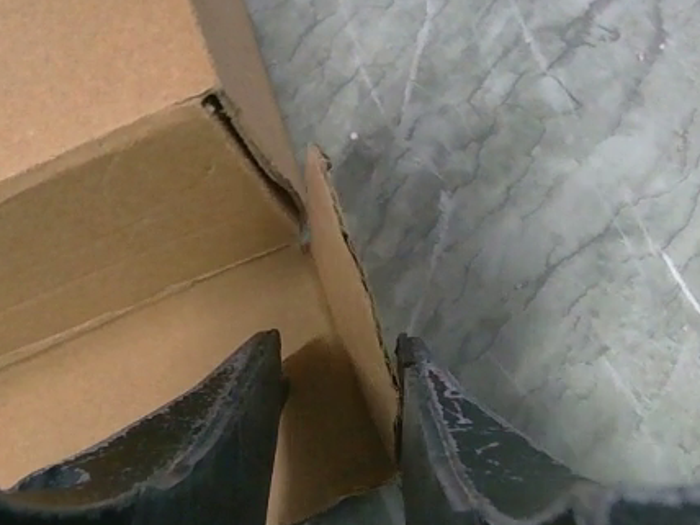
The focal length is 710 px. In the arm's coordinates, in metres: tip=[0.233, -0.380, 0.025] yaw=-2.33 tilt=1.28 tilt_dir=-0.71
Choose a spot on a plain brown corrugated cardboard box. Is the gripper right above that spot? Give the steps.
Plain brown corrugated cardboard box: pixel (5, 221)
Spot straight below the gripper: (338, 345)
Error right in the picture ~ -0.051 m
Error up in the picture ~ 0.012 m
Picture right, in the arm's axes = (cos(yaw), sin(yaw)) = (cos(-2.33), sin(-2.33)) = (-0.688, -0.725)
Picture up, in the arm's axes = (-sin(yaw), cos(yaw)) = (0.725, -0.688)
Move = error right * picture right + error up * picture up = -0.051 * (-0.688, -0.725) + 0.012 * (0.725, -0.688) = (0.044, 0.029) m
Goal = tip + move = (0.233, -0.380) + (0.044, 0.029) = (0.277, -0.351) m
Length of the move = sqrt(0.044**2 + 0.029**2) = 0.053 m
Lined up (within 0.02 m)? 0.053 >= 0.02, so no
